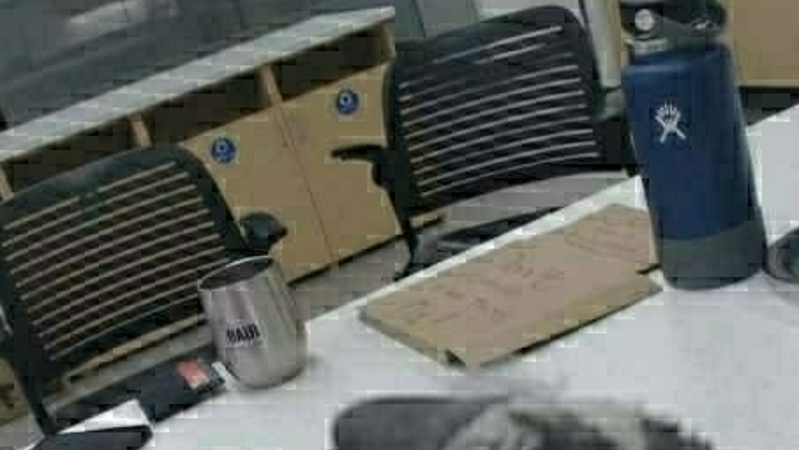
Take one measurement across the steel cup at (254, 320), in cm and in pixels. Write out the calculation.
Actual span ~ 11.5 cm
Edges: (235, 262), (275, 385)
Apparent span = sqrt((275 - 235)**2 + (385 - 262)**2) = 129 px
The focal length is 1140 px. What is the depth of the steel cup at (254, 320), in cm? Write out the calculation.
Depth = focal length * actual span / apparent span = 1140 * 11.5 / 129 = 101.6 cm
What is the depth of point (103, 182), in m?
1.802
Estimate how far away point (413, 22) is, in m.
5.156
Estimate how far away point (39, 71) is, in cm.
471.7
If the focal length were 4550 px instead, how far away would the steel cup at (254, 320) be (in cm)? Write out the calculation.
Depth = focal length * actual span / apparent span = 4550 * 11.5 / 129 = 405.6 cm
